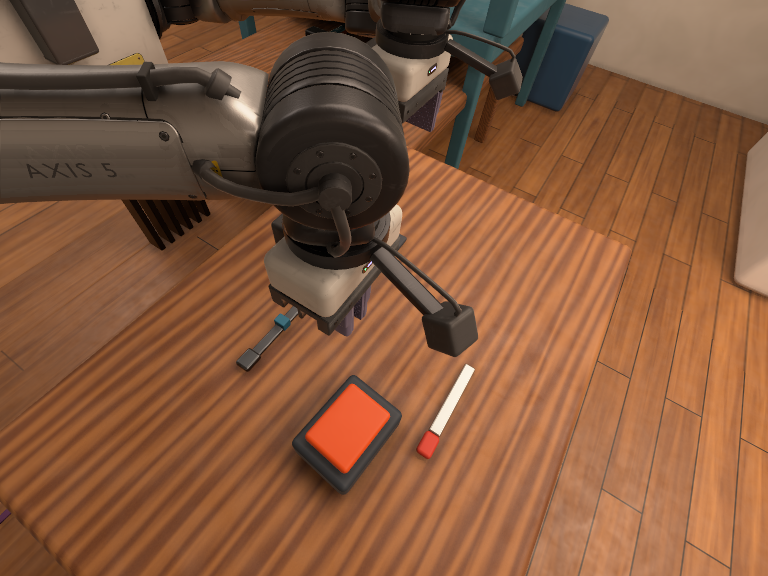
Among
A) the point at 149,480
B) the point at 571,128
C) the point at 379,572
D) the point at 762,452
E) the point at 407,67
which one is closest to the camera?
the point at 407,67

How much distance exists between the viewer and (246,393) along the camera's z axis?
21.19 inches

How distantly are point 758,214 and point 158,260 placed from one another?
2785 mm

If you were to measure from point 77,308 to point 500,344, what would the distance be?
1.589 meters

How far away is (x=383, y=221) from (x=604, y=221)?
2.045 metres

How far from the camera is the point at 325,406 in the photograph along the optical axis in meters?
0.492

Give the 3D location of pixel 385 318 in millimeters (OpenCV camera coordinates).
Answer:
(2, 50, 623)

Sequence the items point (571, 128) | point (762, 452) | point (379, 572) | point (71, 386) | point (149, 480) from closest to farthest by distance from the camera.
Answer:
point (379, 572) < point (149, 480) < point (71, 386) < point (762, 452) < point (571, 128)

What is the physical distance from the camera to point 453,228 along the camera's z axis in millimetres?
748

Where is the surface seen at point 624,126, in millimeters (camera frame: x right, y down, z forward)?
(1546, -1038, 2443)

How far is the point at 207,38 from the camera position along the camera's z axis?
2687mm

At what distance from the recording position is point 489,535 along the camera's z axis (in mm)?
464

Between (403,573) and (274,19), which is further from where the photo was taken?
(274,19)

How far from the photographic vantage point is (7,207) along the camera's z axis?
5.565ft

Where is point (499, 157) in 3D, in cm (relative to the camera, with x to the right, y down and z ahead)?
(65.8, -74.3, 216.4)

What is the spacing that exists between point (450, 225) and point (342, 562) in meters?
0.570

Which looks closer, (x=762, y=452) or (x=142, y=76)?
(x=142, y=76)

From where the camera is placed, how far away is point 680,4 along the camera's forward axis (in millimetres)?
2422

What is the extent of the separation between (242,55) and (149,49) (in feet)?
3.400

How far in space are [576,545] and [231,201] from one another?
1.887 m

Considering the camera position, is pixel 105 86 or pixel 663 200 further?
pixel 663 200

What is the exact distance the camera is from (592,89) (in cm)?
268.2

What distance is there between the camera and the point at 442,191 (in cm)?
80.7
